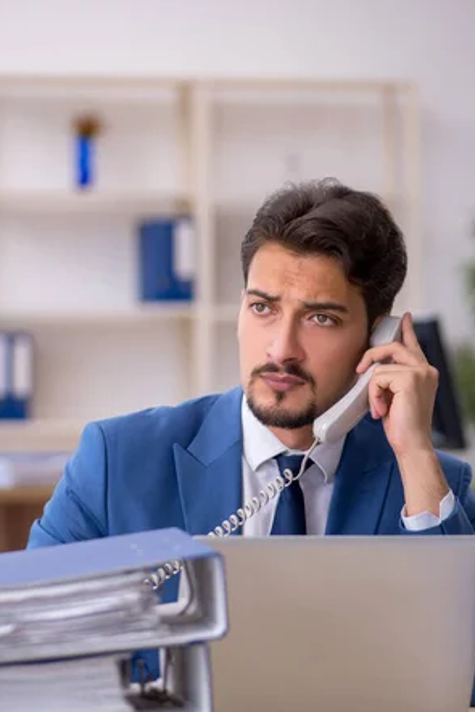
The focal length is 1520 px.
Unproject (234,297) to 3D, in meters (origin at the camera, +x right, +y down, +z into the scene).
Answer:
(-0.01, -0.24, 6.16)

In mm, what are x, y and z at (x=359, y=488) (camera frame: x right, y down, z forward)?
(168, 182, 2093)

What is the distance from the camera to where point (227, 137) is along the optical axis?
246 inches

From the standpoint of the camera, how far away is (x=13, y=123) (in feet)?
19.9

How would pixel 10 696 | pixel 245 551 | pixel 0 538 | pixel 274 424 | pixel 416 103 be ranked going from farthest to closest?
pixel 416 103, pixel 0 538, pixel 274 424, pixel 245 551, pixel 10 696

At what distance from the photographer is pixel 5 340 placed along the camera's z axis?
18.9ft

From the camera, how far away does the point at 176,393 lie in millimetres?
6203

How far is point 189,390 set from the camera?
6.15m

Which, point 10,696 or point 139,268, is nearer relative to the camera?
point 10,696

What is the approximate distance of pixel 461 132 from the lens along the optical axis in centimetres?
639

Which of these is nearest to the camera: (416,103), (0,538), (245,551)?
(245,551)

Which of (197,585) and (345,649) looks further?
(345,649)

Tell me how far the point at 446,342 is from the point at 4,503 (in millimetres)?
2441

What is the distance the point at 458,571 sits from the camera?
1481 millimetres

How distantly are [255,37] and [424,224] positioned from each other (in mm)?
1049

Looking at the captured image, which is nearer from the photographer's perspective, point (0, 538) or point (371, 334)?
point (371, 334)

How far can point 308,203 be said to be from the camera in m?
2.17

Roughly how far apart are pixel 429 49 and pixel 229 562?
17.1 ft

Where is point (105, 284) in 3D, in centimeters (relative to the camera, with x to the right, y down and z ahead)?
(-53, -29, 613)

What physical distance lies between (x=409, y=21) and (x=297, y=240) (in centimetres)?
446

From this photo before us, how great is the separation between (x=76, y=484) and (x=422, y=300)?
172 inches

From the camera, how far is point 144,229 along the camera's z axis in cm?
590

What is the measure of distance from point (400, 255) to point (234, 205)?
3857 millimetres
